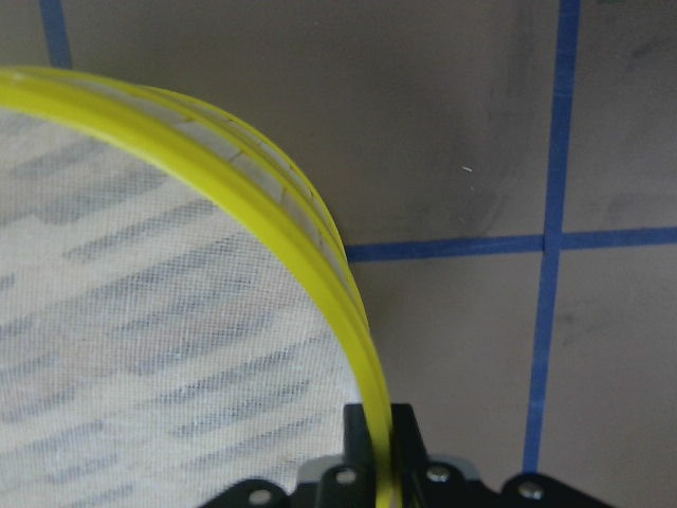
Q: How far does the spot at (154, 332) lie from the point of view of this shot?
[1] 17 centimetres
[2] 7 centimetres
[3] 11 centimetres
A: 1
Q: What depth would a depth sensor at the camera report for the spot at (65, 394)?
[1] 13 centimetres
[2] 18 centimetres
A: 2
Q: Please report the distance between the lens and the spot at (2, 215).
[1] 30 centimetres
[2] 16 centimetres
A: 2
